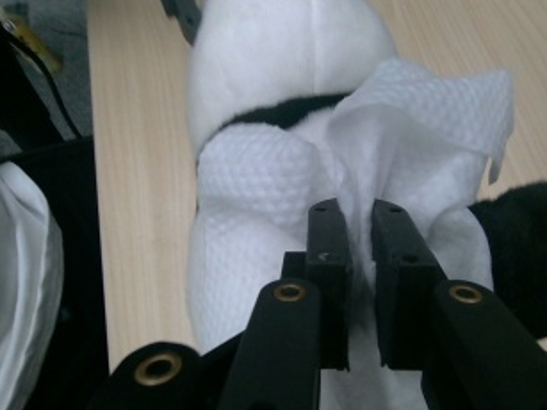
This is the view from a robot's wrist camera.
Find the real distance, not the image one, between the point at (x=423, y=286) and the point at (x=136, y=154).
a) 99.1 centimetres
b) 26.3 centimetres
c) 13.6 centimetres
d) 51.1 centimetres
b

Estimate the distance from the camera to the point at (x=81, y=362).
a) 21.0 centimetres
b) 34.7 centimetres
b

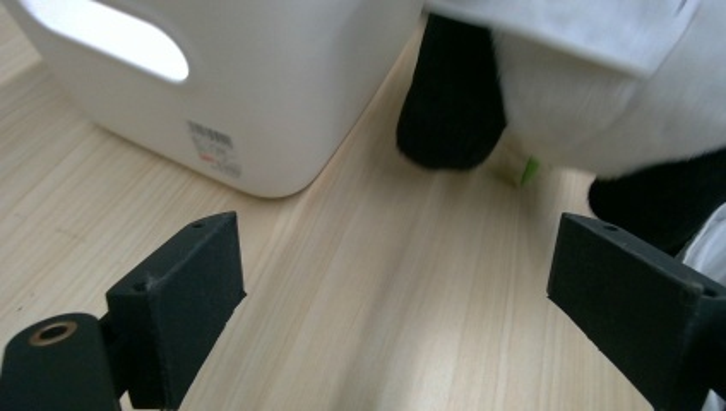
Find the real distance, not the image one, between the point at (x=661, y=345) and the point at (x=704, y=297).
1.2 centimetres.

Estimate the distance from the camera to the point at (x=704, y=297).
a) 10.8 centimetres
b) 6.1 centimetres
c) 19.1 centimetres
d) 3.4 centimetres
b

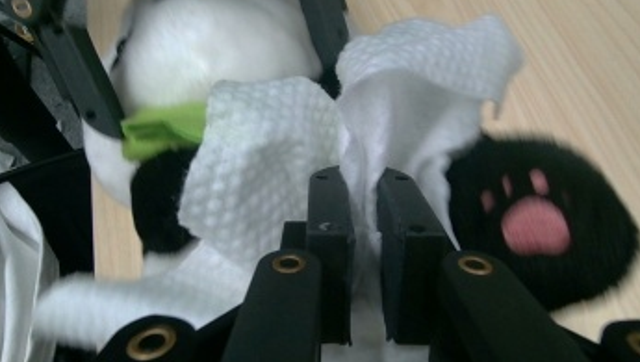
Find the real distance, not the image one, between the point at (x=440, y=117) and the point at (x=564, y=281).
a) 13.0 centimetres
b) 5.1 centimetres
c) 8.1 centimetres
b

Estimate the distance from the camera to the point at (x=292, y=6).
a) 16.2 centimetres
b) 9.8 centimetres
a

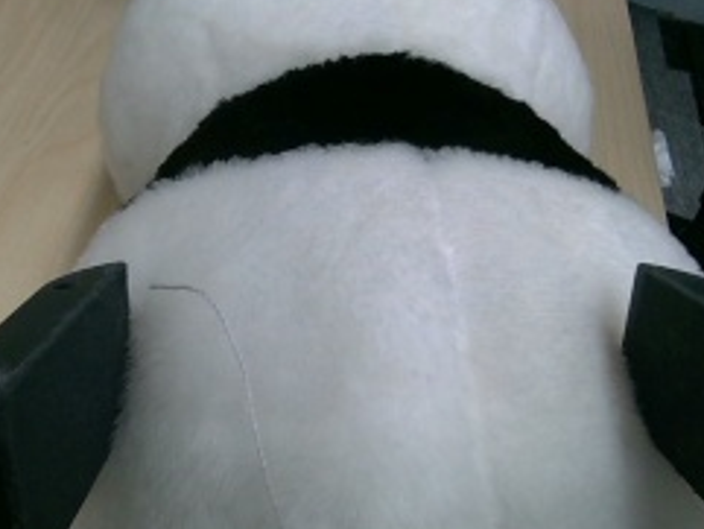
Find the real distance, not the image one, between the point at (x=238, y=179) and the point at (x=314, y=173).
1.2 centimetres.

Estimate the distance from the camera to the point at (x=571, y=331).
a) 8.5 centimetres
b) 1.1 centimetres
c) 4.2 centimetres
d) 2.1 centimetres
a

